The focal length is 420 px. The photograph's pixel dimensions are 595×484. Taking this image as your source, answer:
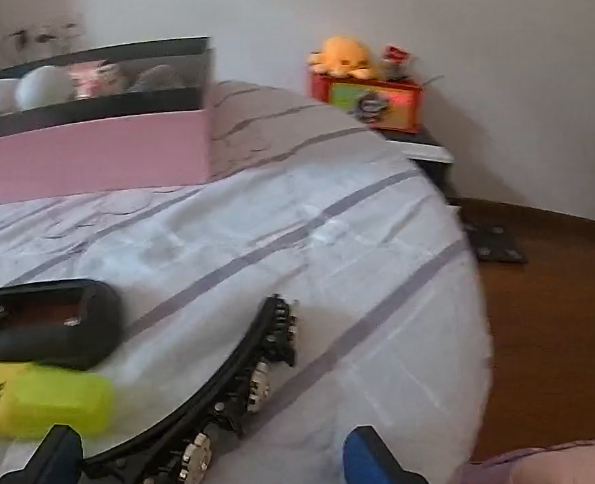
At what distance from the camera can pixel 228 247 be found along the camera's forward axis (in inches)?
7.35

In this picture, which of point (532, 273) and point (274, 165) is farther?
point (532, 273)

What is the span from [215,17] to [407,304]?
4.222 ft

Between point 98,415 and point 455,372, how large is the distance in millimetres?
125

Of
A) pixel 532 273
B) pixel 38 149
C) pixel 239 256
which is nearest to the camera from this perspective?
pixel 239 256

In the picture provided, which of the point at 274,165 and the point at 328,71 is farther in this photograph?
the point at 328,71

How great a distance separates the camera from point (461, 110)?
145.4 cm

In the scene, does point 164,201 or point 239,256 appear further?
point 164,201

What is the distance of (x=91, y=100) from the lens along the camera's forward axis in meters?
0.202

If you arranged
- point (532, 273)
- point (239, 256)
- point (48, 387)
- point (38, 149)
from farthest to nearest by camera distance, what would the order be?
point (532, 273) → point (38, 149) → point (239, 256) → point (48, 387)

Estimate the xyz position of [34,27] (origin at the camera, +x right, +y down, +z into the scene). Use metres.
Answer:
(-0.800, -0.775, 1.057)

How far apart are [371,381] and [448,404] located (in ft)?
0.099

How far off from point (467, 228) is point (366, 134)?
55.98 inches

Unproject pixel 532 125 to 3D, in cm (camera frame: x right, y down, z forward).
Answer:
(99.5, -52.2, 149.9)

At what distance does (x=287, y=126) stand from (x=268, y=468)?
0.264 meters

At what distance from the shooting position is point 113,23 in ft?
3.690

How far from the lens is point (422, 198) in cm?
24.5

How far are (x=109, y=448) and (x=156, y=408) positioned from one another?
0.065 ft

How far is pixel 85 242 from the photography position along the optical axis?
0.186 meters

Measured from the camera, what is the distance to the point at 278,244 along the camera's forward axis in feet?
0.627

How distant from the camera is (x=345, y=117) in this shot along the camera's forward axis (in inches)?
13.97

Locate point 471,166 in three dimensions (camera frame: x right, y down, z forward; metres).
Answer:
(0.719, -0.331, 1.596)

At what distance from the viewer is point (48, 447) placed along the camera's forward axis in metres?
0.075
